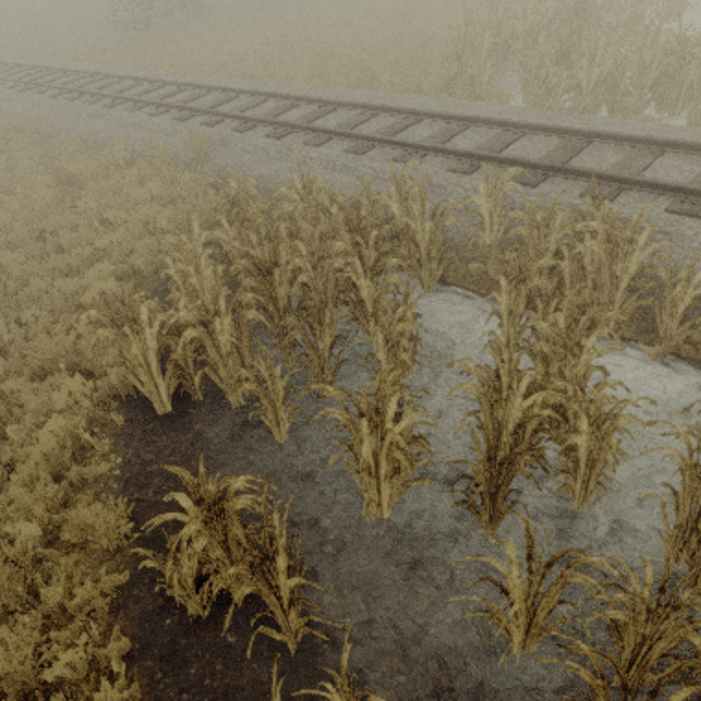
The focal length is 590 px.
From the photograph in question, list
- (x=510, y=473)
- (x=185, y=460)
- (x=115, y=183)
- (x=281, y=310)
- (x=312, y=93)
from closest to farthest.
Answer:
(x=510, y=473), (x=185, y=460), (x=281, y=310), (x=115, y=183), (x=312, y=93)

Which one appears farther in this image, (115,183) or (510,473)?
(115,183)

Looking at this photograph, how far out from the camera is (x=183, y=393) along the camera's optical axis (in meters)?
8.01

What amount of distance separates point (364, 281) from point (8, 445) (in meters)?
4.96

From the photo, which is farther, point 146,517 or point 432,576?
point 146,517

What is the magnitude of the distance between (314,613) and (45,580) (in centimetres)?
290

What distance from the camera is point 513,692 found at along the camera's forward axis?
15.6 feet

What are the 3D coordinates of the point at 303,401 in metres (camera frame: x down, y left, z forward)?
(0.68, 0.64, 7.69)

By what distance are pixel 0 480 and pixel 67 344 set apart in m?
2.38

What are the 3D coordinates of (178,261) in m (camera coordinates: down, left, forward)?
(-1.35, 2.67, 8.92)

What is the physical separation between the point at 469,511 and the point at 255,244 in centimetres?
474

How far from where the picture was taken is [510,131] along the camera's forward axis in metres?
11.8

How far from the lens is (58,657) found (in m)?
4.73

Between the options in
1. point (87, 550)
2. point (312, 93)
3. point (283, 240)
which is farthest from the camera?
point (312, 93)

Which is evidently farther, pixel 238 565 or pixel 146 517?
pixel 146 517

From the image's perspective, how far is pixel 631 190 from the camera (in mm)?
9499

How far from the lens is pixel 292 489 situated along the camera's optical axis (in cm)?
656

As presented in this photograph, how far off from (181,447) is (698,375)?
6.30m

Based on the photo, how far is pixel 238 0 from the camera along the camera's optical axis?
99.7 feet

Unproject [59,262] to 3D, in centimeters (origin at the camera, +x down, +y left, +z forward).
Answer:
(-154, 519, 1021)

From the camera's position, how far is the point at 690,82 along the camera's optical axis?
11.8m

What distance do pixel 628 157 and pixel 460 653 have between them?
862 centimetres

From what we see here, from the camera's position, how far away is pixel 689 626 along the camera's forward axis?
12.7ft
